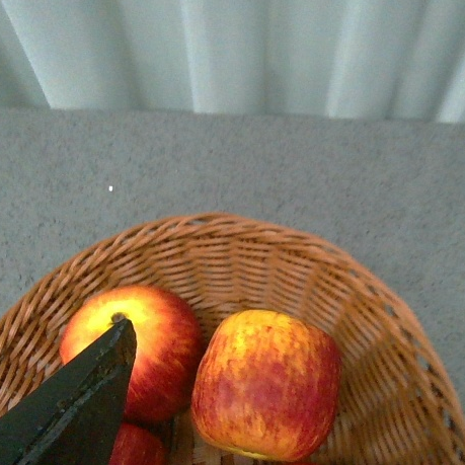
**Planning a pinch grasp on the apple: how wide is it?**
Around 67 millimeters

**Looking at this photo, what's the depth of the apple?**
Around 175 millimeters

